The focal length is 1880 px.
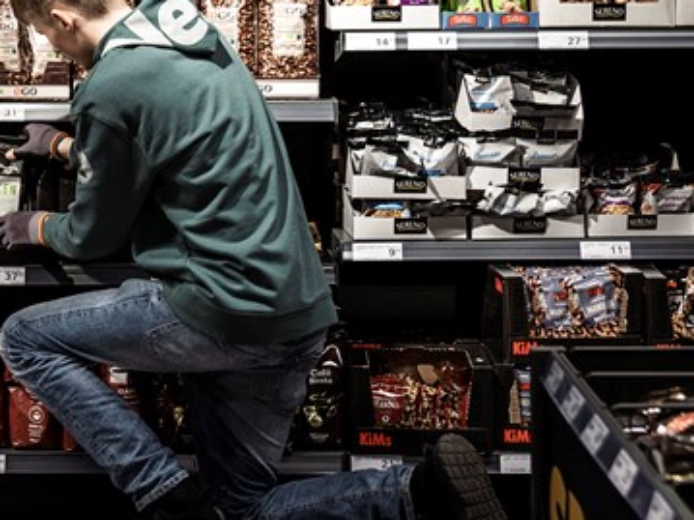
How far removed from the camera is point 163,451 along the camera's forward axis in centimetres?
476

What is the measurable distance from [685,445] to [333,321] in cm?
174

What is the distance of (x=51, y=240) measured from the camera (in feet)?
15.4

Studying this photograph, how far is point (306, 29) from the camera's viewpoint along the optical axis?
16.8ft

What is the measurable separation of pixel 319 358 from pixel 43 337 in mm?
748

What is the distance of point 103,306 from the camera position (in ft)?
15.1

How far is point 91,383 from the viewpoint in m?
4.74

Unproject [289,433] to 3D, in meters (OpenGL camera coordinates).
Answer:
(-0.16, -0.46, -5.06)

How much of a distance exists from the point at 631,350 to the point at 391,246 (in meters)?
1.71

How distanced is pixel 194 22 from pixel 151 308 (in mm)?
699

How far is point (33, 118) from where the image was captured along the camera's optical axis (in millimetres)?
5046

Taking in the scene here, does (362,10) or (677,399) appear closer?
(677,399)

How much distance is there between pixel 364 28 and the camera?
5.08 metres

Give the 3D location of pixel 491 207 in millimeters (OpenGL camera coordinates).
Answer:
(390, 143, -5189)

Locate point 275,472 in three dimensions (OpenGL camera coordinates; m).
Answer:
(-0.19, -0.55, -4.89)

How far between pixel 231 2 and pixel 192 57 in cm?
74

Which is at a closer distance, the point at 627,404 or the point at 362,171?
the point at 627,404

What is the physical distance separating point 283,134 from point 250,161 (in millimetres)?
1332

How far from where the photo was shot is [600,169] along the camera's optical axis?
537 cm

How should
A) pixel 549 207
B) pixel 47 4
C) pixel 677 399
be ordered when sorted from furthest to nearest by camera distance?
pixel 549 207
pixel 47 4
pixel 677 399

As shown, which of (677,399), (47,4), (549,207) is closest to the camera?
(677,399)

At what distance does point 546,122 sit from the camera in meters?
5.21

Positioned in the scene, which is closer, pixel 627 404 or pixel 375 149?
pixel 627 404
